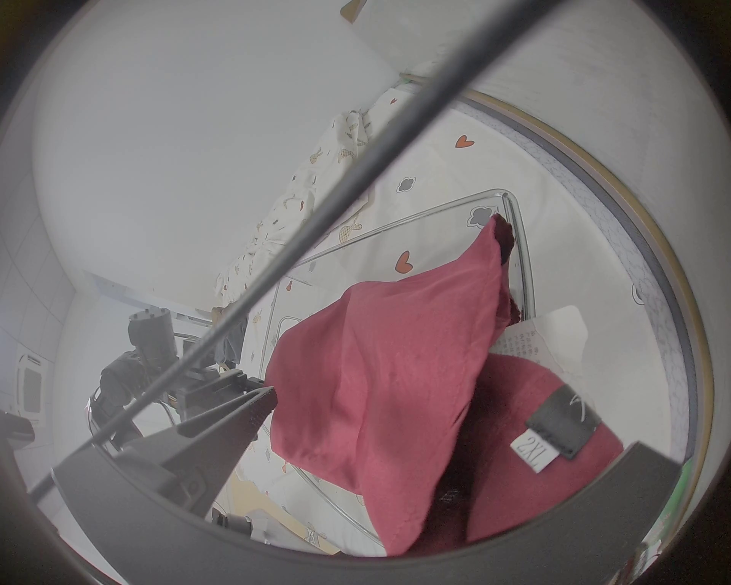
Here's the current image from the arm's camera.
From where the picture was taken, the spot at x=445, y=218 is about 28.9 centimeters away.
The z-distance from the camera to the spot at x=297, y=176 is 84.1 centimeters.
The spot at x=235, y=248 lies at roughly 131.6 centimeters from the camera.
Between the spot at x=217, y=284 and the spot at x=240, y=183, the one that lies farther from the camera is the spot at x=217, y=284.
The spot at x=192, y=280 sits 148.0 centimeters from the camera.
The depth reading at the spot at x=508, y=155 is 22.9 centimeters.
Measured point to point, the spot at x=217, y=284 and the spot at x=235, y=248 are 42.6 centimeters apart.
